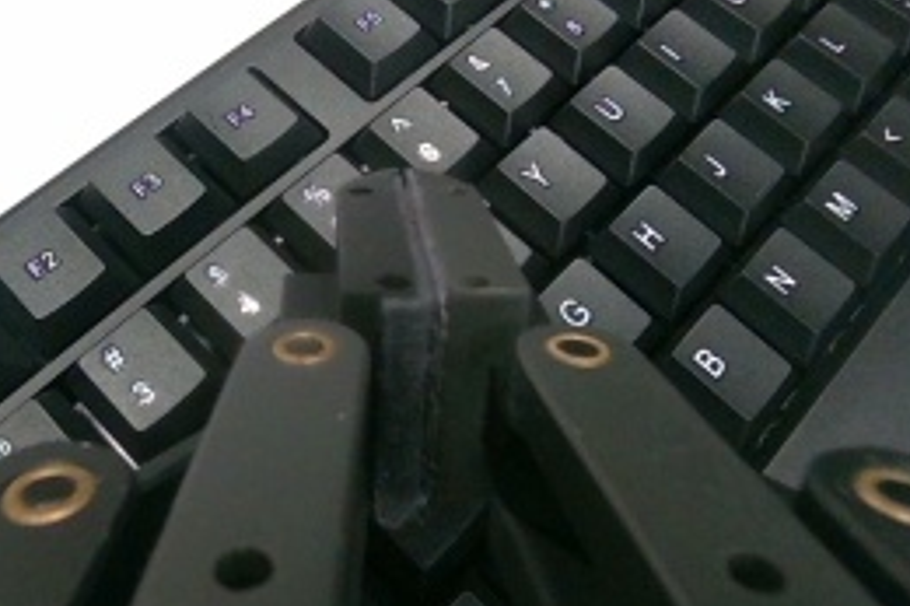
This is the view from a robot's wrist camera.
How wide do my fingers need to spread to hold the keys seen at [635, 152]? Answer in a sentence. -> Side to side, the width of the keys seen at [635, 152] is about 0.016 m.
